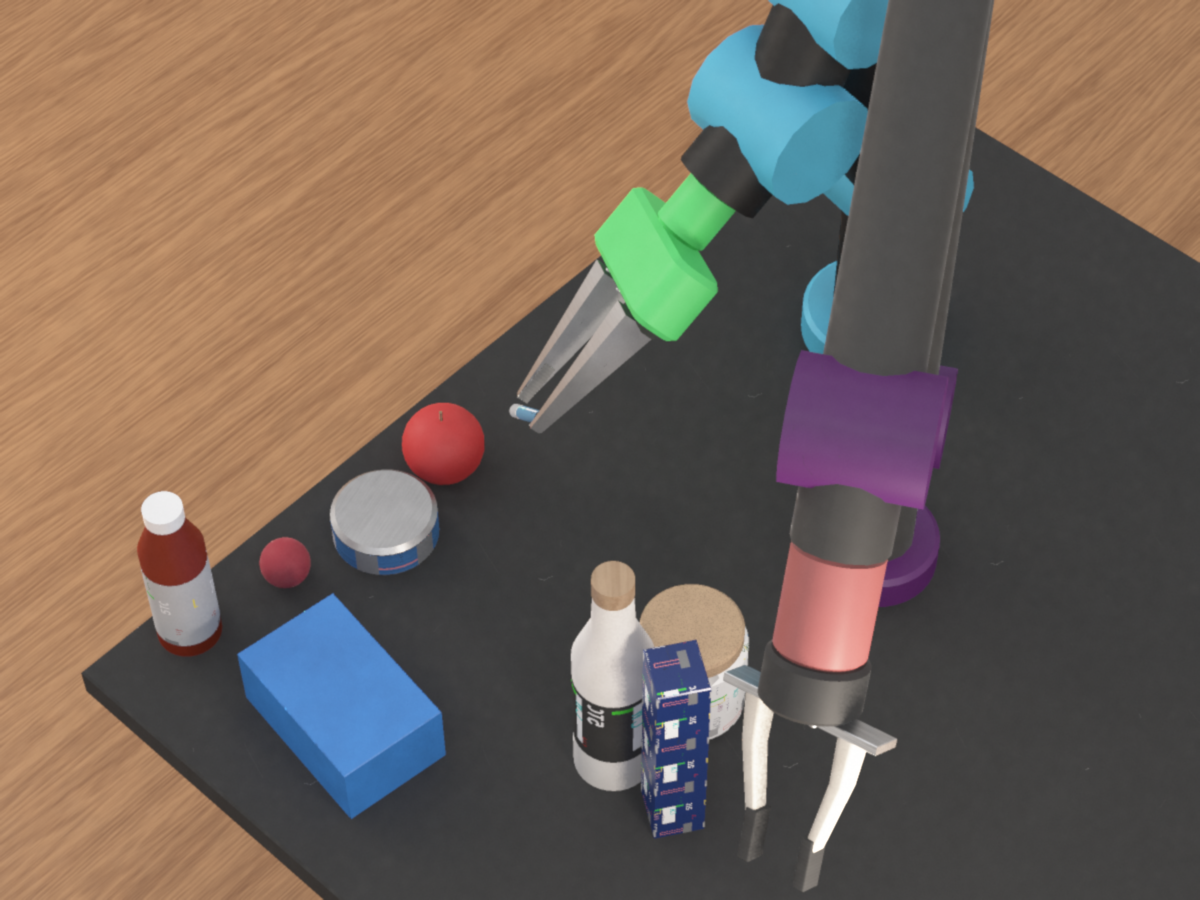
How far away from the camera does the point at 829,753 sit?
6.434 ft

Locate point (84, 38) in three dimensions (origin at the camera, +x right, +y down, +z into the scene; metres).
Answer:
(-0.672, -0.537, 3.398)

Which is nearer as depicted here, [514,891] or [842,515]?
[842,515]

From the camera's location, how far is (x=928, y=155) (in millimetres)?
1466

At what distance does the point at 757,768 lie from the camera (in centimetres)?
154.7

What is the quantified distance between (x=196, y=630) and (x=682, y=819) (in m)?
0.40

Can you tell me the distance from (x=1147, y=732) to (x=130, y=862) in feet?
3.73

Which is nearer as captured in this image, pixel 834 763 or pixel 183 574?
pixel 834 763

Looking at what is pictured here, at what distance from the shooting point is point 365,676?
1.93 metres

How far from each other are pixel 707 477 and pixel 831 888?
385 mm

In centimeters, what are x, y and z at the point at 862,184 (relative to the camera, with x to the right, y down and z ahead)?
(14.9, -15.1, 147.8)

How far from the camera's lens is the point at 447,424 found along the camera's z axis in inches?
81.91

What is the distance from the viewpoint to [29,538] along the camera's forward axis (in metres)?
2.90

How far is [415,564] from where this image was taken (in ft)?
6.76

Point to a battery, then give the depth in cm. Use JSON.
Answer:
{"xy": [523, 412], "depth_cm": 196.8}

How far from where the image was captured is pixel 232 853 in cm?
265.3

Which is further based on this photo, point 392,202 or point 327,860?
point 392,202

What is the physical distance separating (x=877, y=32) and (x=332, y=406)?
4.286 ft
